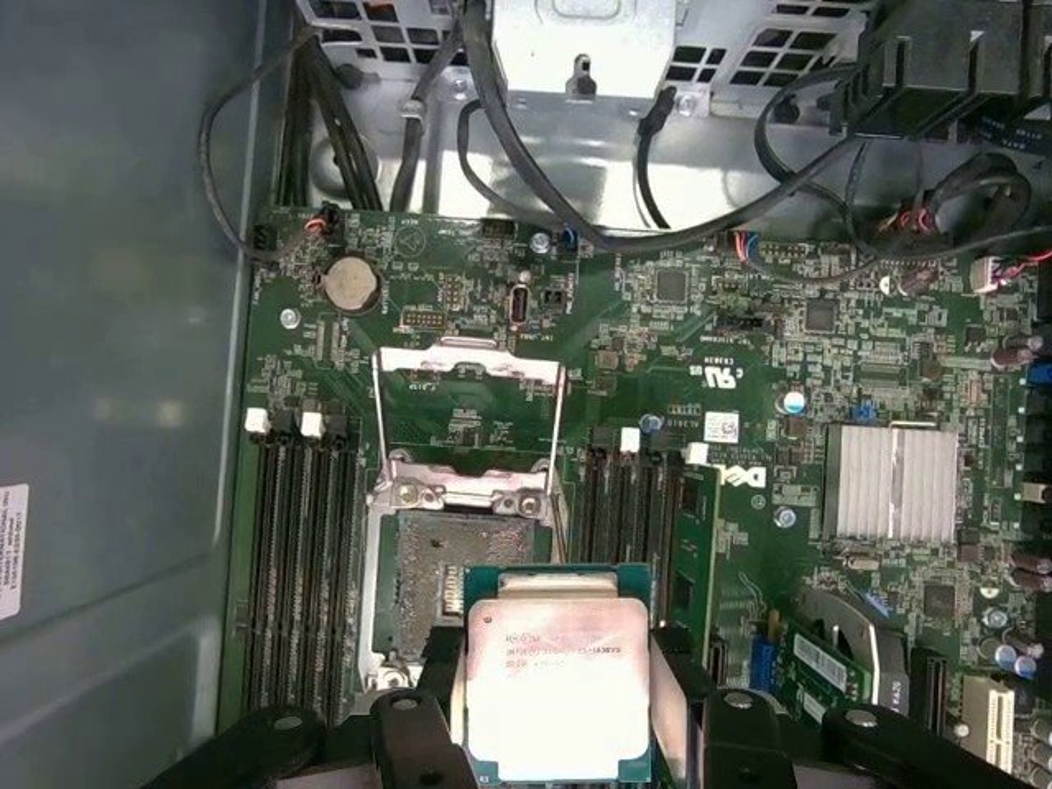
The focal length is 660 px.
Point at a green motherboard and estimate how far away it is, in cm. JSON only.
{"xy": [710, 373], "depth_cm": 25.0}
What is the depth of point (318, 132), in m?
0.268
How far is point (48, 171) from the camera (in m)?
0.141
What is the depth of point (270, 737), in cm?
10.0
